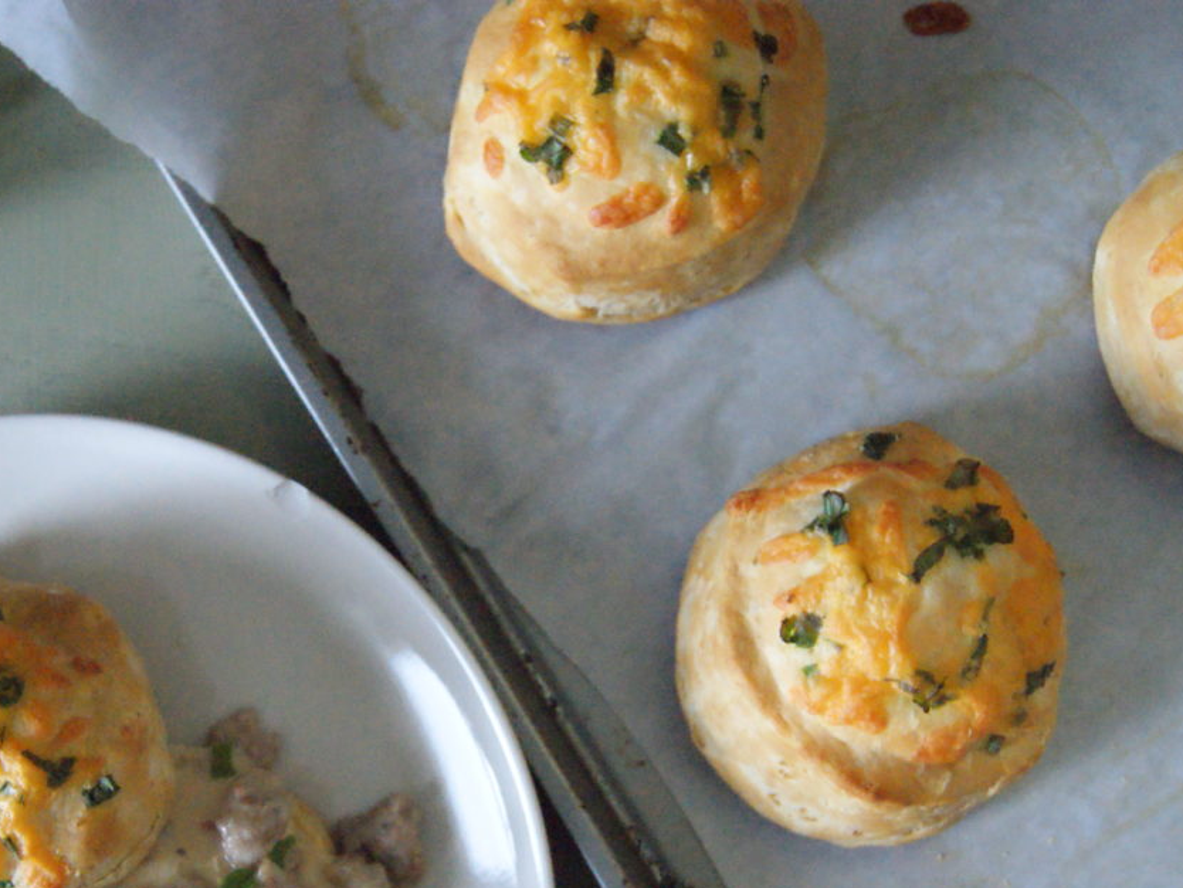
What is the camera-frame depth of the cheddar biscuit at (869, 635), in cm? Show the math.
Opposite edges: (869, 428), (869, 847)
Actual size across the view ≈ 9.4 cm
Apparent size = 847 - 428 = 419 px
Focal length ≈ 1820 px
Depth = focal length · actual size / apparent size = 1820 · 9.4 / 419 = 40.8 cm
